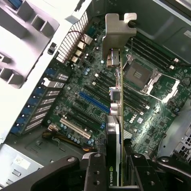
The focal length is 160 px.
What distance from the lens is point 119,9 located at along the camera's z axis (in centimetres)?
35.1

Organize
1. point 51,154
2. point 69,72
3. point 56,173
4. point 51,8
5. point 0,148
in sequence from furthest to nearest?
1. point 51,8
2. point 69,72
3. point 51,154
4. point 0,148
5. point 56,173

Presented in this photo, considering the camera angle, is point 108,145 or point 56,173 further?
point 108,145

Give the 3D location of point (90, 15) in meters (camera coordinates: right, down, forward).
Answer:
(-0.011, -0.171, 0.334)

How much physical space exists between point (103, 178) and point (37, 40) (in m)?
0.417

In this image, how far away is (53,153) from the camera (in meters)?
0.316

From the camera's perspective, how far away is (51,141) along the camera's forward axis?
35.8cm

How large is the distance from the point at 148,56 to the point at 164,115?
0.506ft

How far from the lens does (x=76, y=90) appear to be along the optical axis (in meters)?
0.401

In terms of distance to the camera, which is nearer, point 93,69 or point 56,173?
point 56,173

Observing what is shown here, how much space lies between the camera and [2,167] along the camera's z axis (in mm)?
267

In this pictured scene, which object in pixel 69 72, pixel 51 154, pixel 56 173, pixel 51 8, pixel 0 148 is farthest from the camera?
pixel 51 8

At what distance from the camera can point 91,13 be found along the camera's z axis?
330mm

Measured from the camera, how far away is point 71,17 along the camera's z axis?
0.257m

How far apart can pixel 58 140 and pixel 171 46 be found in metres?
0.345

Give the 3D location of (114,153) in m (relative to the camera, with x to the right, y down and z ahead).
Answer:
(0.017, 0.050, 0.134)

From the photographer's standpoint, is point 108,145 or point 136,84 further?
point 136,84

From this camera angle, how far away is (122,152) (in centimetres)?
13.3

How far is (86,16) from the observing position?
327 mm

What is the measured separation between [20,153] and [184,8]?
35.4 centimetres

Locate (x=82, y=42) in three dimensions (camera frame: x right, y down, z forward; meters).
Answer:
(-0.029, -0.122, 0.367)

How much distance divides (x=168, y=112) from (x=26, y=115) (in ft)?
1.078

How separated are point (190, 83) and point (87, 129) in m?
0.291
